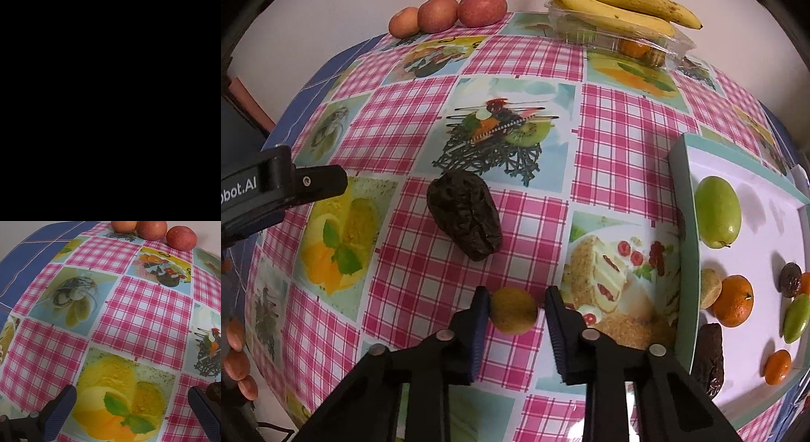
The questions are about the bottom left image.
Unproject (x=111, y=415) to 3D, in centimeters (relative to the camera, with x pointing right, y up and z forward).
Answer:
(-0.2, -9.4, 13.0)

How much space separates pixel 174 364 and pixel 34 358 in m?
0.187

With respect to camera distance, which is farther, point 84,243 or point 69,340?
point 84,243

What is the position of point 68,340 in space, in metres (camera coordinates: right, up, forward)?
(-0.055, -0.011, 0.170)

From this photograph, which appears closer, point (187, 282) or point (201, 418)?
point (201, 418)

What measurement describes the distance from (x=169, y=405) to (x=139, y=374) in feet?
0.179

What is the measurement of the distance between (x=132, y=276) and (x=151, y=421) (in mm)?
214

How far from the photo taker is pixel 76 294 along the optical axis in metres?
0.200

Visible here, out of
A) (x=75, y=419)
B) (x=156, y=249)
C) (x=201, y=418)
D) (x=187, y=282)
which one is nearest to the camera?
(x=201, y=418)

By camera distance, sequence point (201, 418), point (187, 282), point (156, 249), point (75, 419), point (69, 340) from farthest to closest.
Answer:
point (156, 249)
point (187, 282)
point (69, 340)
point (75, 419)
point (201, 418)

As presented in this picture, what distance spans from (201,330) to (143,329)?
9.1 cm

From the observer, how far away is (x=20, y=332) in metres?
0.178

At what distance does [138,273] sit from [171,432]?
244 millimetres

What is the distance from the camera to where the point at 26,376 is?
0.495 feet

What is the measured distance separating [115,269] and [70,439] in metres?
0.263

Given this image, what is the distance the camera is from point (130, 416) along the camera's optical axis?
0.423ft

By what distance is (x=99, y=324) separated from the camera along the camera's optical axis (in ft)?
0.582

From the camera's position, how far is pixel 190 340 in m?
0.163

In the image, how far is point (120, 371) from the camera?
0.152 meters

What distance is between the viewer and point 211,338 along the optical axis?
163 millimetres

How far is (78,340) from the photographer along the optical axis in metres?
0.169

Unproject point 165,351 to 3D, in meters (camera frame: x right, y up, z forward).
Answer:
(0.070, -0.025, 0.159)

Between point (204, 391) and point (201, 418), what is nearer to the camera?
point (201, 418)
